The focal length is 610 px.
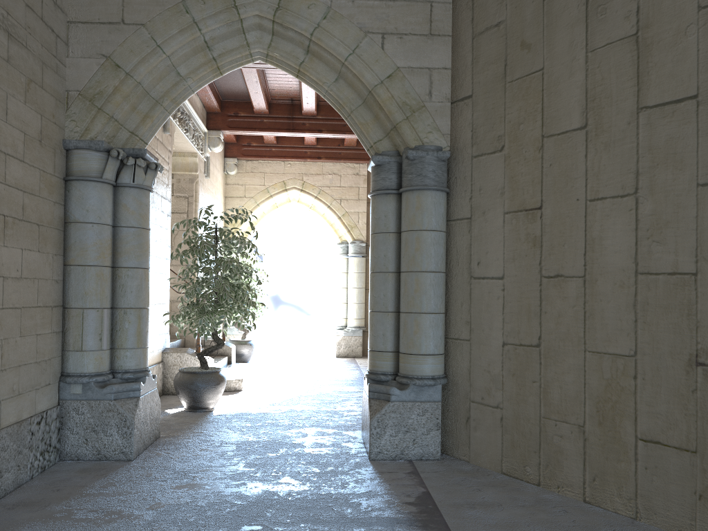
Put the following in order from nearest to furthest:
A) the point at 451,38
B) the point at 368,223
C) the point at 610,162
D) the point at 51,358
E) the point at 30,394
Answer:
the point at 610,162
the point at 30,394
the point at 51,358
the point at 451,38
the point at 368,223

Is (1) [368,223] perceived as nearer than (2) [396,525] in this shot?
No

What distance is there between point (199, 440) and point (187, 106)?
12.8ft

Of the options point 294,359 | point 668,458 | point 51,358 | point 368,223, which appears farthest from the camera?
point 368,223

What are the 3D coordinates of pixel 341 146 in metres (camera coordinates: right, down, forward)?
(-0.19, -2.20, 9.10)

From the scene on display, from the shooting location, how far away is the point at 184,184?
7085 mm

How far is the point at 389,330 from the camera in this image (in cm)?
357

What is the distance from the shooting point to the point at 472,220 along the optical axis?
3397 mm

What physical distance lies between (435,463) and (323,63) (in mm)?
2373

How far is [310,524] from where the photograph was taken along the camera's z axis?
2.43 meters

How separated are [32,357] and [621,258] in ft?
9.11

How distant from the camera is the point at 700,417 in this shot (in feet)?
7.61

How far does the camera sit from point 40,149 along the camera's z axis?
304 centimetres

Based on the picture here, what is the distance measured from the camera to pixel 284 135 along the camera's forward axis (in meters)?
7.70

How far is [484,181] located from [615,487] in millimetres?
1654

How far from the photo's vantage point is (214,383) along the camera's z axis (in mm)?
4706

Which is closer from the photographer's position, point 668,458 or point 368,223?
point 668,458

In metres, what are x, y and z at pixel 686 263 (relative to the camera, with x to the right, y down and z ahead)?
(1.29, -0.12, 2.38)

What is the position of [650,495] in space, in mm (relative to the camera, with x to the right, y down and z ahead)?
(1204, 817, 2484)

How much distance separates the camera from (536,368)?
118 inches

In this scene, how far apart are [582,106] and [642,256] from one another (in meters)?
0.76

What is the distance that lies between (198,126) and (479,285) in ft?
15.7

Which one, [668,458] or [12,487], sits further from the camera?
[12,487]
